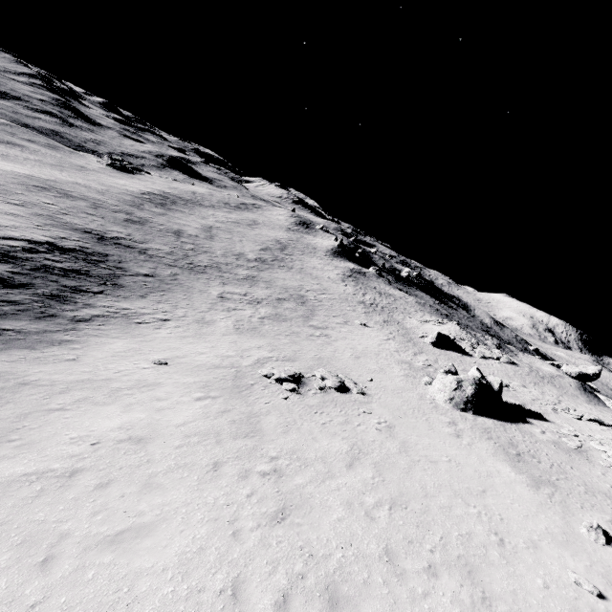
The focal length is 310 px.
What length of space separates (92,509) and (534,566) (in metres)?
12.7

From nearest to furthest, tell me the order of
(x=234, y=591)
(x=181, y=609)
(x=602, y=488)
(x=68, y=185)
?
(x=181, y=609) → (x=234, y=591) → (x=602, y=488) → (x=68, y=185)

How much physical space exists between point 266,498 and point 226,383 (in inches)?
336

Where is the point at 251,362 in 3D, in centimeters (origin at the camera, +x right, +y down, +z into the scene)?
(-385, 399, 2145)

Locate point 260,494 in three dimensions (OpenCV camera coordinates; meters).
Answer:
(-1.47, 6.11, 9.90)

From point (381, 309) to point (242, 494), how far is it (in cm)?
4874

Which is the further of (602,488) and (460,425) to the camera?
(460,425)

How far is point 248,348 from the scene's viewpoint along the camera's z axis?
79.4 feet

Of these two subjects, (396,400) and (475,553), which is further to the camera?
(396,400)

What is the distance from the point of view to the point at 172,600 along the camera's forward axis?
6.57 m

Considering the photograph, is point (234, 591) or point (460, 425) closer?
point (234, 591)

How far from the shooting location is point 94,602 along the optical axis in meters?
6.27

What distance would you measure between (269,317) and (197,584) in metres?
28.7

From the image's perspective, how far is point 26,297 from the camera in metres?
19.5

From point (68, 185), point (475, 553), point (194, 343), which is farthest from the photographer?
point (68, 185)

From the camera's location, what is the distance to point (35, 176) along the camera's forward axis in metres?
50.9

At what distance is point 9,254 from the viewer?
22859mm

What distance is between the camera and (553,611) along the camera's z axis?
7738 millimetres

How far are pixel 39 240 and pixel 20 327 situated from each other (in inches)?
610

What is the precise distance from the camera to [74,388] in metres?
13.6

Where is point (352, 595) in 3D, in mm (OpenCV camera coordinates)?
(1098, 6850, 7246)

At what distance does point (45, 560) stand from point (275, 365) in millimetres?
15506

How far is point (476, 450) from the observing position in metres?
15.4
